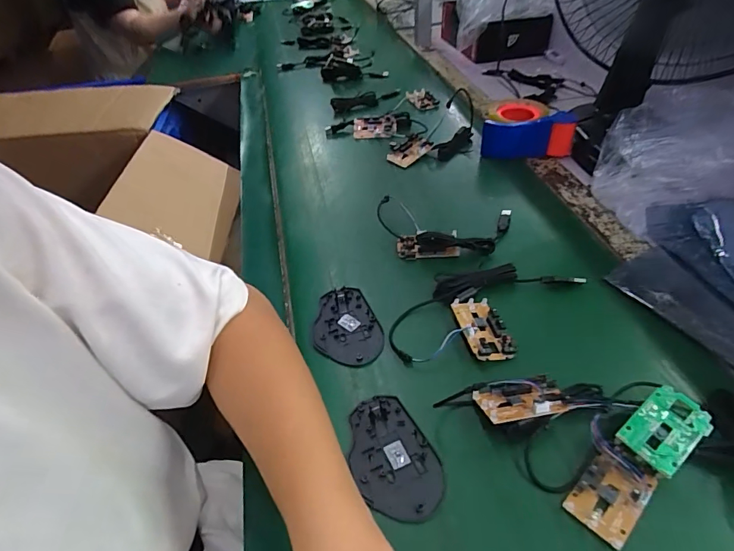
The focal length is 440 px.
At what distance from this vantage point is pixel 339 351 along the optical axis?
47.0 cm

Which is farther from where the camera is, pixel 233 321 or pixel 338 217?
pixel 338 217

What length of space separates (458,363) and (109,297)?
12.43 inches

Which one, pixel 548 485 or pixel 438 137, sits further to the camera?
pixel 438 137

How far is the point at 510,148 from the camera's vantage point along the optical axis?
0.74 metres

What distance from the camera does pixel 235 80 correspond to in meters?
1.20

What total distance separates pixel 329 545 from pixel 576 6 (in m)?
0.71

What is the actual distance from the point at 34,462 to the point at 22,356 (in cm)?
5.3

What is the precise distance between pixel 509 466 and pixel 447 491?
0.06m

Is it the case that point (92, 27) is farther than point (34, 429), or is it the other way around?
point (92, 27)

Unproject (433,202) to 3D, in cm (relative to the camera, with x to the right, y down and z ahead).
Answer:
(10.3, -11.3, 68.6)

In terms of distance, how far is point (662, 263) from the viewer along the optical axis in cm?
54.7

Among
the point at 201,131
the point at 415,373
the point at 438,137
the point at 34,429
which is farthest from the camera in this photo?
the point at 201,131

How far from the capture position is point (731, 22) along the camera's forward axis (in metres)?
0.56

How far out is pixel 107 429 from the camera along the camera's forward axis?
276mm

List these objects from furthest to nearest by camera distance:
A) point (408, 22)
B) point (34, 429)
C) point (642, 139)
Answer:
point (408, 22), point (642, 139), point (34, 429)

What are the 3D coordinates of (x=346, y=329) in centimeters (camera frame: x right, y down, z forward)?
(-2.3, 6.0, 48.9)

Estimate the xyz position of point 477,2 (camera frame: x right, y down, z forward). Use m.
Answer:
(0.265, -0.652, 1.054)

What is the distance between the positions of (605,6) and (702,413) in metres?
0.55

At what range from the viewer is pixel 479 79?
3.517 ft

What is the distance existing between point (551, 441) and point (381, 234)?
1.068 ft

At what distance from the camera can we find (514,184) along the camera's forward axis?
2.330 feet

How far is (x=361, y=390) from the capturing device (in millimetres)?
433
